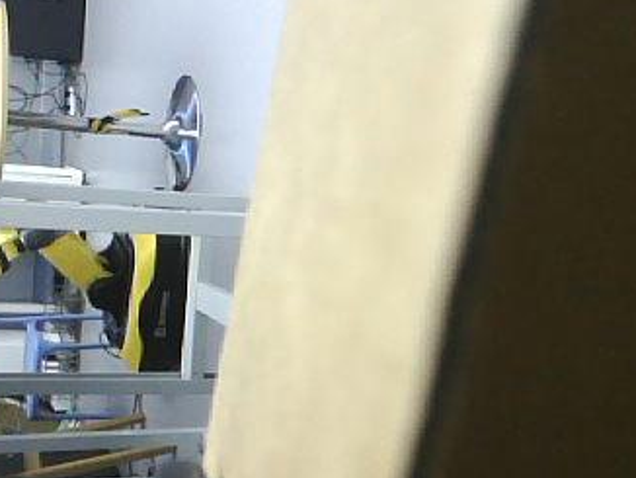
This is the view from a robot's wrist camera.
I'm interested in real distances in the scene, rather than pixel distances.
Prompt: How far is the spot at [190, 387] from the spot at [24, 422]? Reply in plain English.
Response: The spot at [24, 422] lies at a distance from the spot at [190, 387] of about 107.7 cm.

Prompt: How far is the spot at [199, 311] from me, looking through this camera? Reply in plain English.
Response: The spot at [199, 311] sits 301.8 cm from the camera.

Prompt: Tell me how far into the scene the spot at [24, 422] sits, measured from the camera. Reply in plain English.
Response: Along the camera's viewing axis, the spot at [24, 422] is 354.2 cm out.

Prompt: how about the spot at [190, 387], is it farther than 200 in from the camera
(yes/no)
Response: No

